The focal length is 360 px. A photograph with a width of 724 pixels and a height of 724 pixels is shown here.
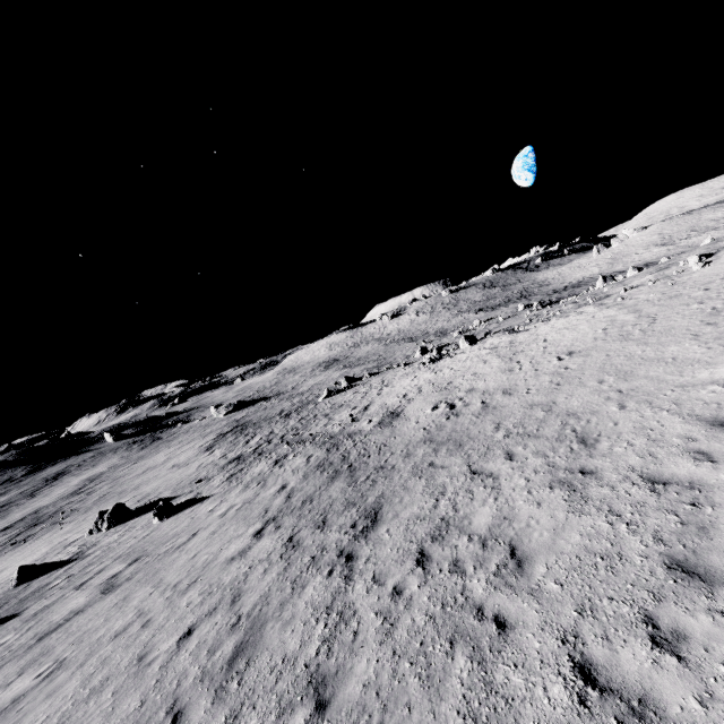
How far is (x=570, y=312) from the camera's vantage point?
77.7 feet

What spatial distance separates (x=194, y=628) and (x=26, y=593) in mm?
14251

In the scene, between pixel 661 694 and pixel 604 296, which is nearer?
pixel 661 694

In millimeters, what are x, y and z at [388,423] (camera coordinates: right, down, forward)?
(1377, 3193, 18750)

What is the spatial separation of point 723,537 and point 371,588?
19.5 ft

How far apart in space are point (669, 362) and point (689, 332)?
215 centimetres

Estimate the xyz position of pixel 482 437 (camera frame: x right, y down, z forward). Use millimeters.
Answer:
(4064, 2538, 12211)

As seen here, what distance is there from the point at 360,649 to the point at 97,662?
719 cm

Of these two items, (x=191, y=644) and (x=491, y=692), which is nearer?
(x=491, y=692)

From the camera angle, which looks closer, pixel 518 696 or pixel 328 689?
pixel 518 696

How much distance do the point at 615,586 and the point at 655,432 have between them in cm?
451

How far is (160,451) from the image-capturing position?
49.3 metres

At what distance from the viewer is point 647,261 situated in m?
61.0

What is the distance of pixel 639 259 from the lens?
218 ft

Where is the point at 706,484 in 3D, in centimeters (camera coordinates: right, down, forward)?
(606, 216, 637)

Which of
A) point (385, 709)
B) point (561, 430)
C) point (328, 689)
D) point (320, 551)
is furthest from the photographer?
point (561, 430)

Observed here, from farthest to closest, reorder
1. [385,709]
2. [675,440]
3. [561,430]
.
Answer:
[561,430], [675,440], [385,709]

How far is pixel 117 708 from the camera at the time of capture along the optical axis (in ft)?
23.1

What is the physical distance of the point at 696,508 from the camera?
603cm

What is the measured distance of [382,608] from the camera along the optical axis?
6.87 m

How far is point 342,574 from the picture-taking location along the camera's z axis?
8320 millimetres

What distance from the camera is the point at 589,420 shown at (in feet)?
33.1

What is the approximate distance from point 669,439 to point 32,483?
88.5 metres
